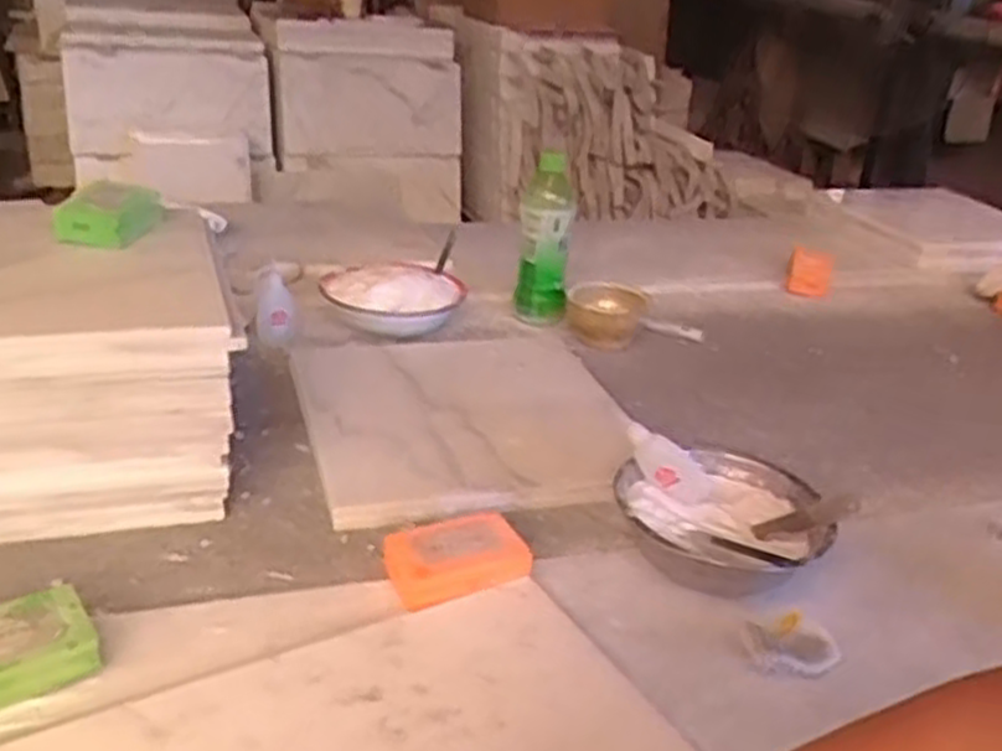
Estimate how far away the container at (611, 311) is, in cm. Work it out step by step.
Edge pixels: (565, 309), (647, 309)
True size ≈ 9.9 cm
Size in pixels = 647 - 565 = 82 px
Focal length ≈ 950 px
Distance = focal length · true size / size in pixels = 950 · 9.9 / 82 = 114.7 cm
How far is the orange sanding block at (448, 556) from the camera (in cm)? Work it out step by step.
Edge pixels: (389, 579), (522, 538)
True size ≈ 9.9 cm
Size in pixels = √((522 - 389)² + (579 - 538)²) = 139 px
Distance = focal length · true size / size in pixels = 950 · 9.9 / 139 = 67.7 cm
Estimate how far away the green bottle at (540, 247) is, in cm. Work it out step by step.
Edge pixels: (551, 148), (539, 324)
True size ≈ 21.0 cm
Size in pixels = √((551 - 539)² + (324 - 148)²) = 176 px
Distance = focal length · true size / size in pixels = 950 · 21.0 / 176 = 113.4 cm
